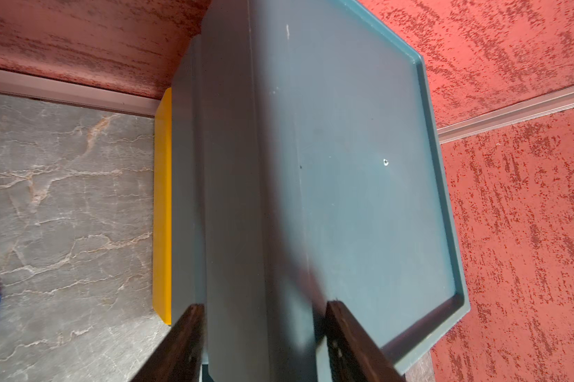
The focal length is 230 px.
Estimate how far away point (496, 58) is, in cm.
31.0
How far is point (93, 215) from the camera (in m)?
0.236
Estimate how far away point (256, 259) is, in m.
0.091
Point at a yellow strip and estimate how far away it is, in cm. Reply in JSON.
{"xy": [162, 116], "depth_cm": 24.0}
